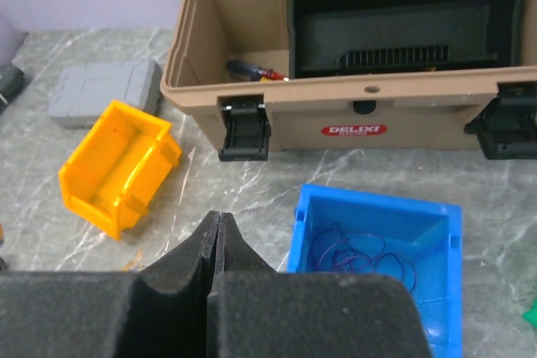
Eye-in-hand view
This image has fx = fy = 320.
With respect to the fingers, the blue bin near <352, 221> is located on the right.
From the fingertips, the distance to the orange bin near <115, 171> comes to 44 cm.
